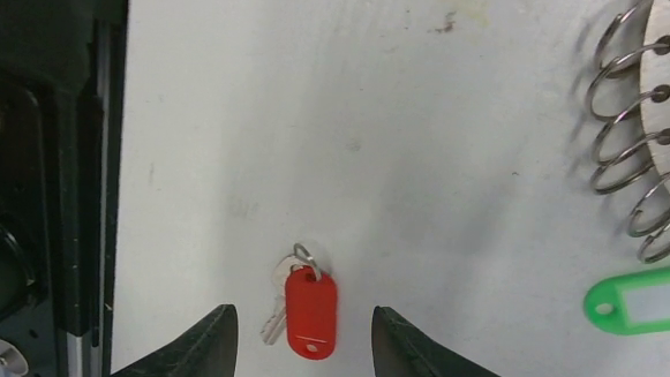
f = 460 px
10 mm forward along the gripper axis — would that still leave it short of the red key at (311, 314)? Yes.
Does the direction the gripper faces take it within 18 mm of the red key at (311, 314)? No.
